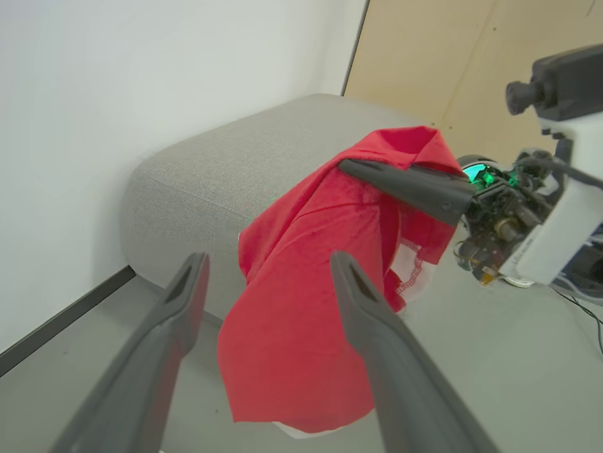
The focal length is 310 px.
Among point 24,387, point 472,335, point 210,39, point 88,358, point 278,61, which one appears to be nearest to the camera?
point 24,387

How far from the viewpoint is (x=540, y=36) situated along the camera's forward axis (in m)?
1.439

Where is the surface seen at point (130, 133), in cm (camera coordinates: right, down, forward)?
(-31.7, -17.3, 54.0)

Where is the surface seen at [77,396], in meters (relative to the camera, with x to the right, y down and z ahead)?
(-0.372, 0.284, 0.479)

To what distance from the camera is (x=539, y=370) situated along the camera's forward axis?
778mm

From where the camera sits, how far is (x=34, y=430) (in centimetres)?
42.3

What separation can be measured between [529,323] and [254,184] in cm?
90.5

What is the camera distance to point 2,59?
31.5cm

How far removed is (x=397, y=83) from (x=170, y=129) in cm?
151.5

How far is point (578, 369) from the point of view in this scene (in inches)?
31.94

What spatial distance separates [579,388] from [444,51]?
1549mm

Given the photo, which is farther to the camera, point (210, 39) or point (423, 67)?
point (423, 67)

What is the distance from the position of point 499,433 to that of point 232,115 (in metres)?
0.951

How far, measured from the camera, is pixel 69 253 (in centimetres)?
52.5

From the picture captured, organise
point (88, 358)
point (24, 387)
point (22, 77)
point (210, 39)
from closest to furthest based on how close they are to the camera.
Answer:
point (22, 77)
point (24, 387)
point (88, 358)
point (210, 39)

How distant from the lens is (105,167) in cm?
52.1

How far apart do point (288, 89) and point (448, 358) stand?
3.234 ft

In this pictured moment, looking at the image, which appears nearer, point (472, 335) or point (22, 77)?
point (22, 77)

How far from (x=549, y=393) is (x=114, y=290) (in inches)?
40.34

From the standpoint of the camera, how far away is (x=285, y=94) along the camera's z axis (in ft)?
3.700

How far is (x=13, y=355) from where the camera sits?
19.03 inches

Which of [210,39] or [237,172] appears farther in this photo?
[210,39]

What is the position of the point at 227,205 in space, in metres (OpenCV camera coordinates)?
(-0.115, -0.033, 0.472)
